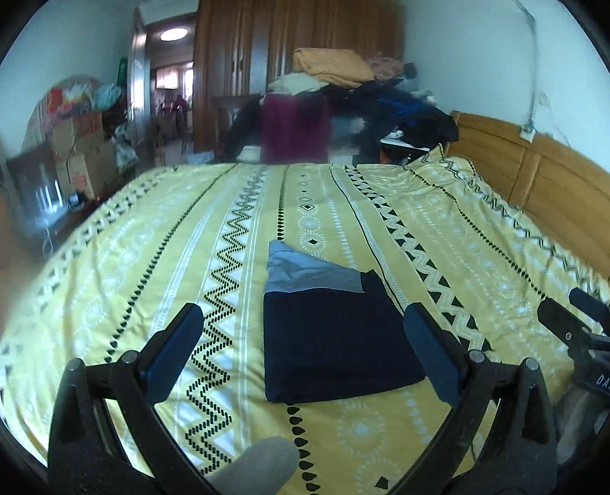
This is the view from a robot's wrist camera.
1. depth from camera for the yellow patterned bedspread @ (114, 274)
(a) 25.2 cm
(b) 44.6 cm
b
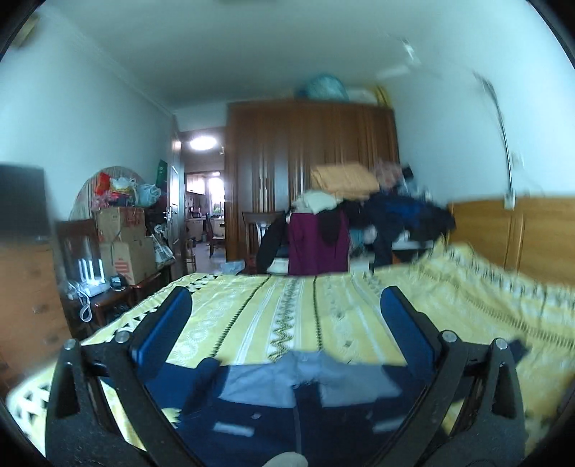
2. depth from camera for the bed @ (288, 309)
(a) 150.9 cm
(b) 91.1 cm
b
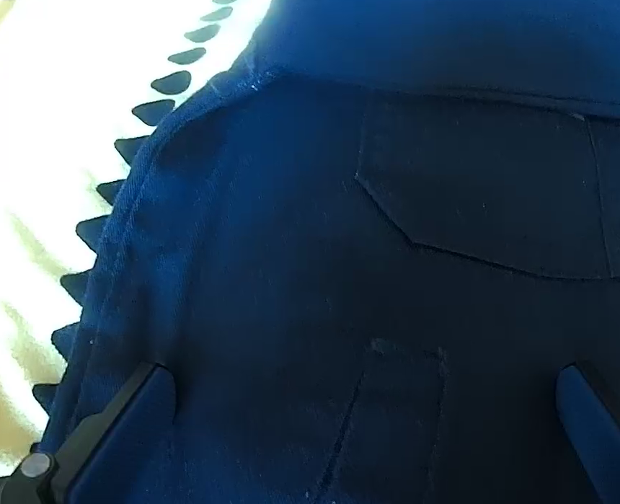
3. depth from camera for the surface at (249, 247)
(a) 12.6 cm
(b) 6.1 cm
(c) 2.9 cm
a
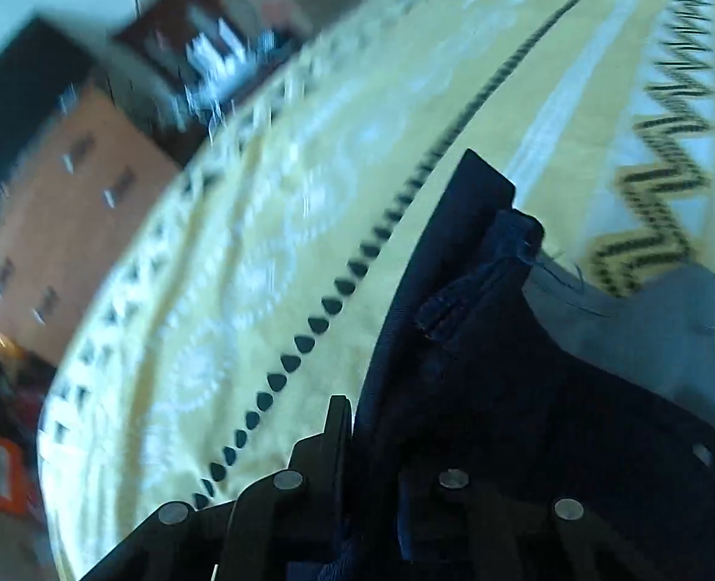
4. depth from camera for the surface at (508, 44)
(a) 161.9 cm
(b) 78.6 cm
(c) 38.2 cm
c
